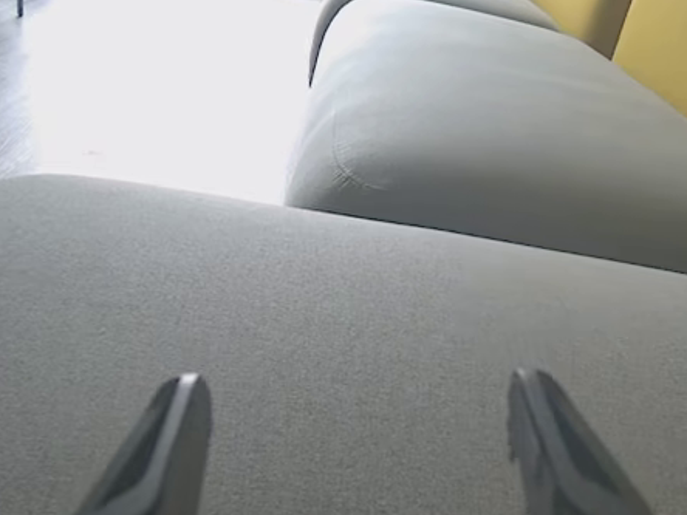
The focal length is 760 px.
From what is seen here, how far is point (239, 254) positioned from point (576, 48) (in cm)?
119.1

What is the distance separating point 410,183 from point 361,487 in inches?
18.32

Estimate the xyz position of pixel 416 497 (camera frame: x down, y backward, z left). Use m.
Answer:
(0.089, -0.274, -0.027)

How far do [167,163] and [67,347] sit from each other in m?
1.275

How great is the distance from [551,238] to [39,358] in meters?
0.508

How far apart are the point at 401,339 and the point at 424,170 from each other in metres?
0.372

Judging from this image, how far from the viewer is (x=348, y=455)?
288 mm

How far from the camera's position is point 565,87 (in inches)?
42.44

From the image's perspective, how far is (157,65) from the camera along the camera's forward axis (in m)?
2.167

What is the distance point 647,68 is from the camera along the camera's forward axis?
1.487 metres

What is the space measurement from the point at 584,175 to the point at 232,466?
1.878 ft

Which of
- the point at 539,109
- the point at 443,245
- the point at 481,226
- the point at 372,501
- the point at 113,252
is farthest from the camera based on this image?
the point at 539,109

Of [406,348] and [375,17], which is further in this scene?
[375,17]

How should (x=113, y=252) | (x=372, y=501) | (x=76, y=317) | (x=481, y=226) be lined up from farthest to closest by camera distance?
(x=481, y=226) → (x=113, y=252) → (x=76, y=317) → (x=372, y=501)

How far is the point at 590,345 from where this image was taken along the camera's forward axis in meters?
0.394

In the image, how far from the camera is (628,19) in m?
1.652

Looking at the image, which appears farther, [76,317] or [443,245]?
[443,245]

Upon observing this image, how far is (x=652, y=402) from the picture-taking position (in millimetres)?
351

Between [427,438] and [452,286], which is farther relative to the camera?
[452,286]

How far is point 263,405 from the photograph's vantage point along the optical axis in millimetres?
306

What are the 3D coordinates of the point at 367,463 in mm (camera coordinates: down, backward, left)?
(79, -285, -9)

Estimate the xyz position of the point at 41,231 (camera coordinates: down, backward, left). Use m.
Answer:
(-0.014, -0.429, 0.170)

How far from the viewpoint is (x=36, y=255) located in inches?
15.83
